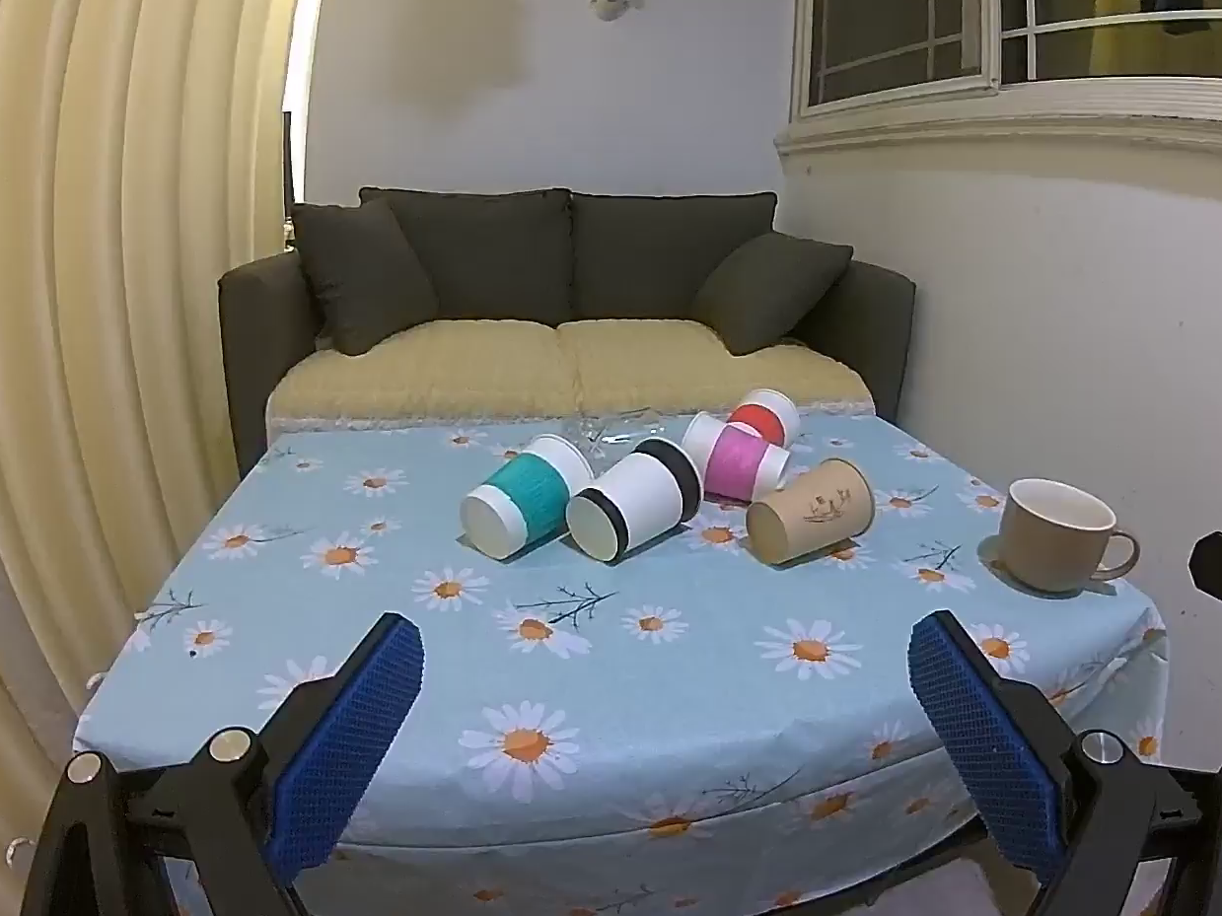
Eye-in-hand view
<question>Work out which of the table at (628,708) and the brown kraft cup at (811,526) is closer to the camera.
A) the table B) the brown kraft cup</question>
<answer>A) the table</answer>
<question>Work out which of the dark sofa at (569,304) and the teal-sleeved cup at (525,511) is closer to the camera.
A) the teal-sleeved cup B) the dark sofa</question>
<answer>A) the teal-sleeved cup</answer>
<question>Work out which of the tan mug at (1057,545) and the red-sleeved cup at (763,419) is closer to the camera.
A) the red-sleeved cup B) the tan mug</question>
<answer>B) the tan mug</answer>
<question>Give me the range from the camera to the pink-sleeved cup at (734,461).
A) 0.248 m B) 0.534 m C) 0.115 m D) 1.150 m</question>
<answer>B) 0.534 m</answer>
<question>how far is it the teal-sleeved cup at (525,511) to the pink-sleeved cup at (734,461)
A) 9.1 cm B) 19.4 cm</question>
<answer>B) 19.4 cm</answer>
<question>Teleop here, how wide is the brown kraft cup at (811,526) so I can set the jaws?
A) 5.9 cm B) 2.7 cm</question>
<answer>A) 5.9 cm</answer>
